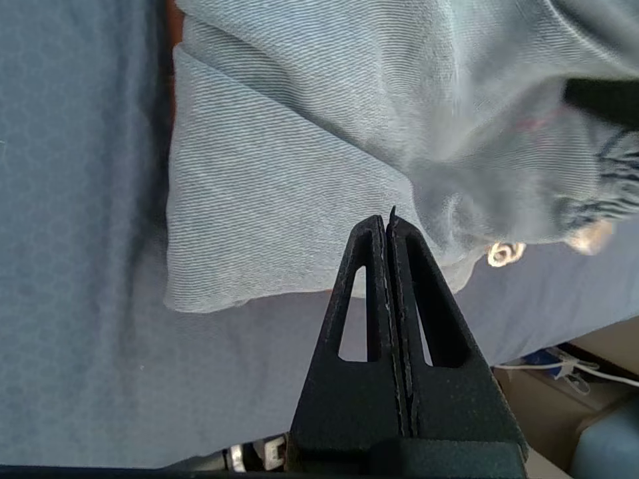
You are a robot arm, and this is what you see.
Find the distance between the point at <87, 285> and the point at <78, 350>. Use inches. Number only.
1.3

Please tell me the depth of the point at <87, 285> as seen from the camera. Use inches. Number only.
7.6

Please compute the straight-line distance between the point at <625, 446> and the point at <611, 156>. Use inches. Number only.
48.9

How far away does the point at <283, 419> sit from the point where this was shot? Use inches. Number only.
11.2

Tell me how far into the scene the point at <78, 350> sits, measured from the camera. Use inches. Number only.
8.0

